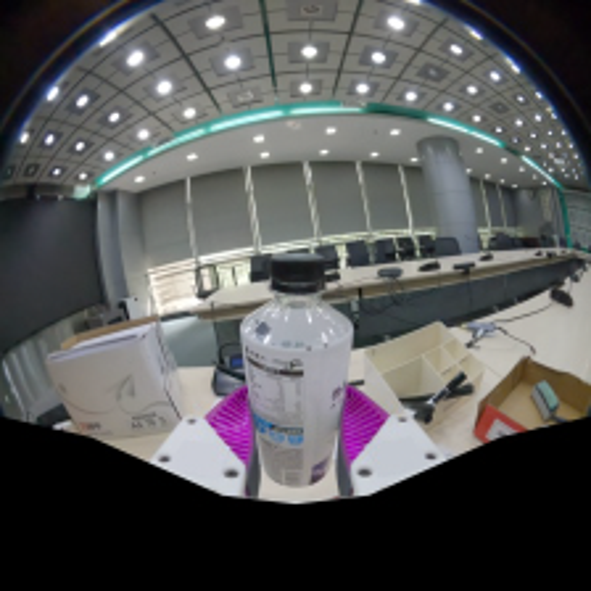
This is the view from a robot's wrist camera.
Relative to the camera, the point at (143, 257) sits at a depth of 4.4 metres.
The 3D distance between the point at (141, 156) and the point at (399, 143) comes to 4.9 metres.
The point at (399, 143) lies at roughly 3.6 metres from the camera.
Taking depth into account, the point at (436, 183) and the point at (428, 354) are 4.5 metres apart.
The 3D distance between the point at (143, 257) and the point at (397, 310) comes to 5.2 metres.
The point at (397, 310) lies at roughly 2.1 metres from the camera.
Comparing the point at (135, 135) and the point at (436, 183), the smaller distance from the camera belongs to the point at (135, 135).
